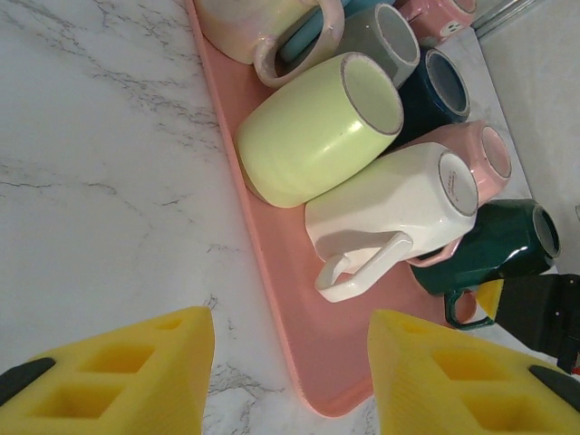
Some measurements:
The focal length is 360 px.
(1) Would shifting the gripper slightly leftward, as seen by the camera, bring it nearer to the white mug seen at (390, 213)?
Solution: no
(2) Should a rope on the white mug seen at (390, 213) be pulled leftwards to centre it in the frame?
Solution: yes
